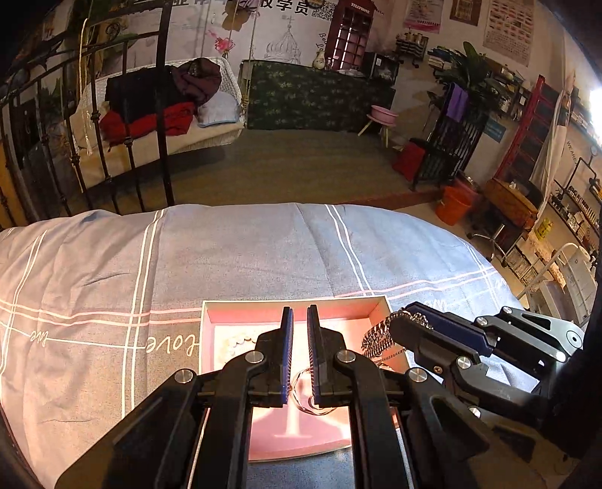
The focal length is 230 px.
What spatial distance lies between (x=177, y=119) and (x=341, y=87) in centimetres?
192.4

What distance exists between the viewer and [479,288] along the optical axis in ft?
1.151

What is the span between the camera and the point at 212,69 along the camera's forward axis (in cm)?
113.8

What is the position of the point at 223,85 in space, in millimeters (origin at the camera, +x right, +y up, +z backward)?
(-536, 1167, -1233)

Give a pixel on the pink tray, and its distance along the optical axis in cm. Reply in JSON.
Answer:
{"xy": [211, 312], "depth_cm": 22.0}

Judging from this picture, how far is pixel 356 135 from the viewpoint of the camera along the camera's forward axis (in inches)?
99.63

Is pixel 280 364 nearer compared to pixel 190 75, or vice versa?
pixel 280 364

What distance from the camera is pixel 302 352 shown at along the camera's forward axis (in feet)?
0.783

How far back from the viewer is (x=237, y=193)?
130.1 centimetres

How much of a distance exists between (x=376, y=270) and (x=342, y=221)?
0.111 metres

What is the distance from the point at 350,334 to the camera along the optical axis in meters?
0.264

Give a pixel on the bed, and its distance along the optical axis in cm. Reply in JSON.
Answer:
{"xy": [245, 245], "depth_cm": 33.2}

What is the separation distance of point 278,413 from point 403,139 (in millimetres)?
3185

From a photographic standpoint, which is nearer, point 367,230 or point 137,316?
point 137,316

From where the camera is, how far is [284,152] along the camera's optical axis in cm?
180.8

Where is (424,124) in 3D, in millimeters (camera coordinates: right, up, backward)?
(1501, 1562, -2178)

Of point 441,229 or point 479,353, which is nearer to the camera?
point 479,353

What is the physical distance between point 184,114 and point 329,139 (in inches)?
63.33

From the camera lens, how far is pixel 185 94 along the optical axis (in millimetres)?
1019
